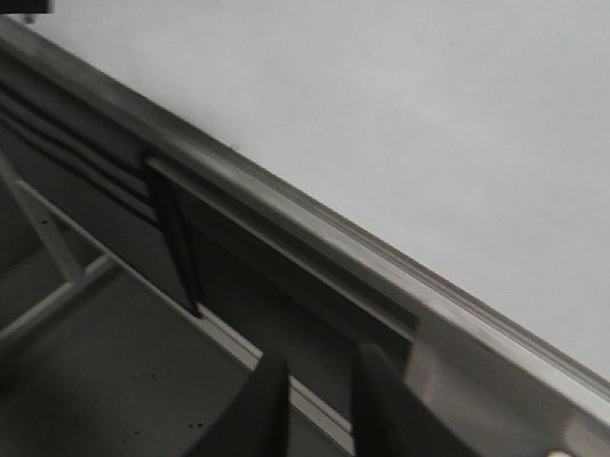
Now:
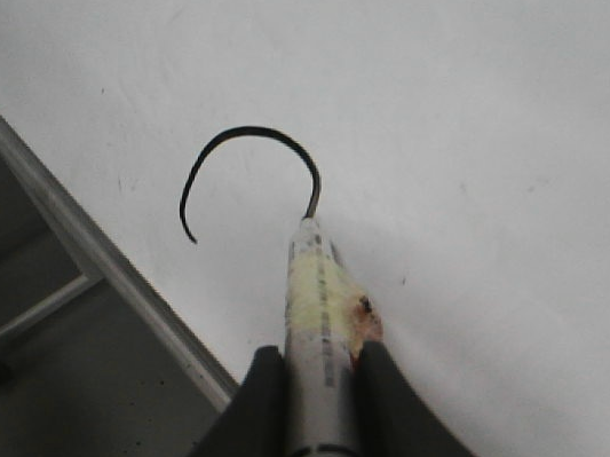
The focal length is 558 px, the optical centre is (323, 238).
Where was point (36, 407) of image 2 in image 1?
[33, 411]
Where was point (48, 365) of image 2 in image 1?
[43, 372]
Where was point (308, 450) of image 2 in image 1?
moved
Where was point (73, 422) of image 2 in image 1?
[71, 420]
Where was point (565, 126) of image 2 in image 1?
out of view
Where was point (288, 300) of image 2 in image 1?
out of view
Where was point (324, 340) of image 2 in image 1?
out of view
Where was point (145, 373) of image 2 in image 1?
[137, 369]
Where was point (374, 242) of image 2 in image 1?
out of view
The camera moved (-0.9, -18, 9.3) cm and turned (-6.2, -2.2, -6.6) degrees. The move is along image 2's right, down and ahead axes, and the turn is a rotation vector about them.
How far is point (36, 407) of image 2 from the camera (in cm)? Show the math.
In image 1: (33, 411)
Lens distortion: small
With the camera's turn undone = (33, 411) rotated by (6.2, 2.2, 6.6) degrees = (52, 313)
Parallax in y = 313 − 407 = -94 px
Pixels from centre = 313 − 238 = 75 px
Depth = (focal length × move down − pixels from centre × move ahead) / parallax = (558 × (-18) − 75 × 9.3) / (-94) = (-10044 − 697.5) / (-94) = -10741.5 / (-94) = 114.3 cm
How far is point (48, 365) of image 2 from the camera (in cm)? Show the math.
In image 1: (43, 372)
Lens distortion: small
With the camera's turn undone = (43, 372) rotated by (6.2, 2.2, 6.6) degrees = (64, 277)
Parallax in y = 277 − 365 = -88 px
Pixels from centre = 277 − 238 = 39 px
Depth = (focal length × move down − pixels from centre × move ahead) / parallax = (558 × (-18) − 39 × 9.3) / (-88) = (-10044 − 362.7) / (-88) = -10406.7 / (-88) = 118.3 cm
